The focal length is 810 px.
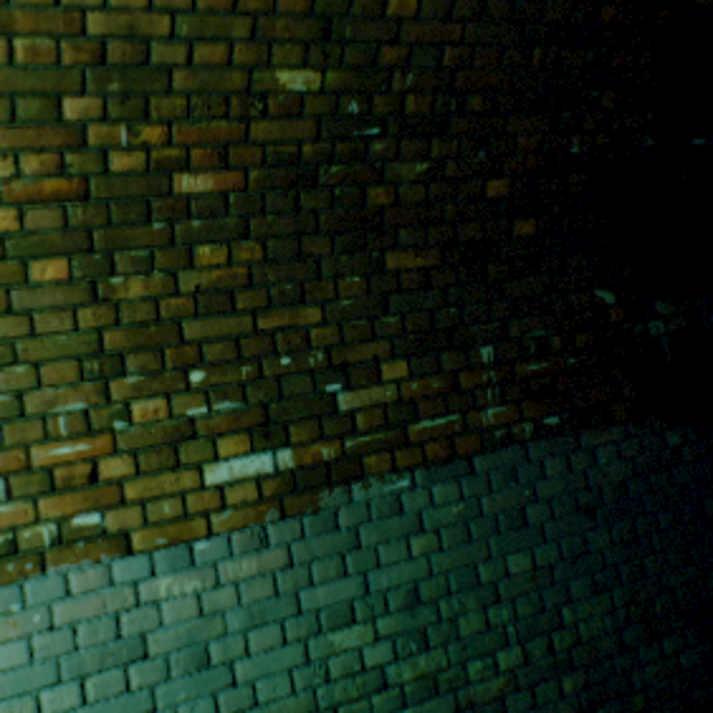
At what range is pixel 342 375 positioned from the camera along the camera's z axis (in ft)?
11.2

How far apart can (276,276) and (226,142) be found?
1.87ft

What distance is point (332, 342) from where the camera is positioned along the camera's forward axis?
338cm

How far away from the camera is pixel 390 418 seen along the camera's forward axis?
138 inches

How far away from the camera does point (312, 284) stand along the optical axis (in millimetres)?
3322

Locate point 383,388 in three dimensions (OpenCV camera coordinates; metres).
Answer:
(0.09, 0.13, 3.50)

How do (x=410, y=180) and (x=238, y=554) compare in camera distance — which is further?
(x=410, y=180)

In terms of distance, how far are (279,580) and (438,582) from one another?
2.43 feet

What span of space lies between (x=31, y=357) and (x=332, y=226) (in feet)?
4.34

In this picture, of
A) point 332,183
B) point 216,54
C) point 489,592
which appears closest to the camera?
point 216,54

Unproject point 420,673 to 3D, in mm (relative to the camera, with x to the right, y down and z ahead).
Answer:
(238, 1292, 3434)

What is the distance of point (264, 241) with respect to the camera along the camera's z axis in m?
3.18

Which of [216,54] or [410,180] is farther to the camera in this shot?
[410,180]

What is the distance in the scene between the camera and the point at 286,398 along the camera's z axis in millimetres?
3261

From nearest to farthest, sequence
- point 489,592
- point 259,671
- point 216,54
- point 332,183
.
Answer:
point 216,54
point 259,671
point 332,183
point 489,592

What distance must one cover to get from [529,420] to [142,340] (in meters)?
1.86

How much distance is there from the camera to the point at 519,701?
366 centimetres

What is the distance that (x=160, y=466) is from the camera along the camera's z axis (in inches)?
117

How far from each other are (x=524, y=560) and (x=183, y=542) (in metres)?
1.60

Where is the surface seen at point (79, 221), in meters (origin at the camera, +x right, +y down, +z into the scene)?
(-1.00, -0.48, 2.77)

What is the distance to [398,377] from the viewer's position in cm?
354

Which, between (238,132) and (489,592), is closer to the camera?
(238,132)

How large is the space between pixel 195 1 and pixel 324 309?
1.29 m
